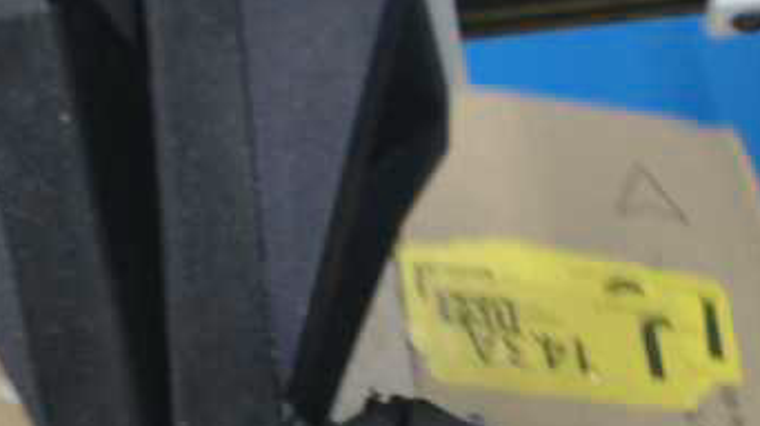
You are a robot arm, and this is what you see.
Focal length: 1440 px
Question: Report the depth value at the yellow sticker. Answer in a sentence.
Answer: From the viewpoint of this photo, the yellow sticker is 0.245 m away.

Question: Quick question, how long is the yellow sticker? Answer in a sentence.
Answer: Physically, the yellow sticker is about 0.059 m in length.

